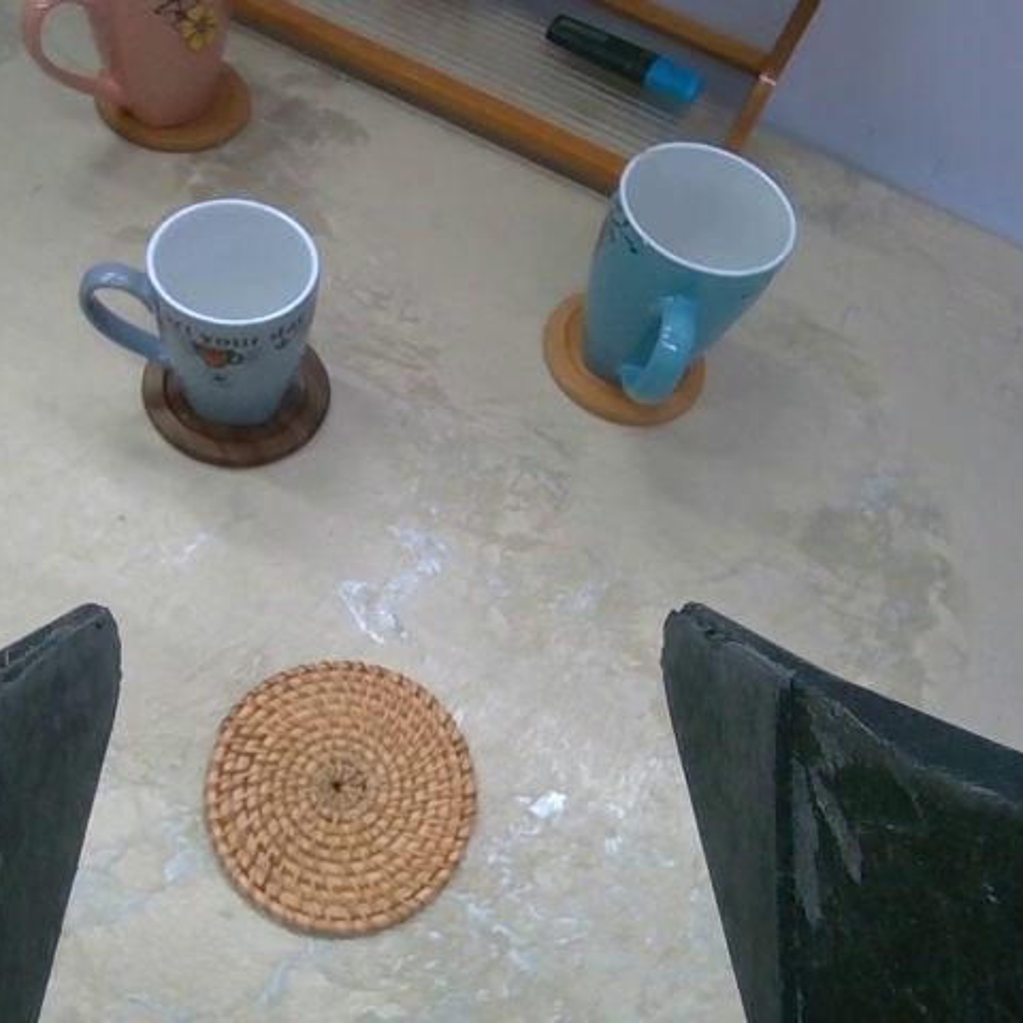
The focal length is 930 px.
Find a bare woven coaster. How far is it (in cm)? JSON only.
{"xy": [339, 796], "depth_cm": 36.4}
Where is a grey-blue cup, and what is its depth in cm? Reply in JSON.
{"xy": [229, 288], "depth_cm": 40.0}
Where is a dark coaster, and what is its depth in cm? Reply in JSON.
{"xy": [237, 448], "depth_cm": 43.1}
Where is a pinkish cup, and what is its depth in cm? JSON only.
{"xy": [128, 43], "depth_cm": 47.2}
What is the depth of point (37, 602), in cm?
38.8
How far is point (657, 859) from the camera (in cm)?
37.5
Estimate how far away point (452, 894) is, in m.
0.36
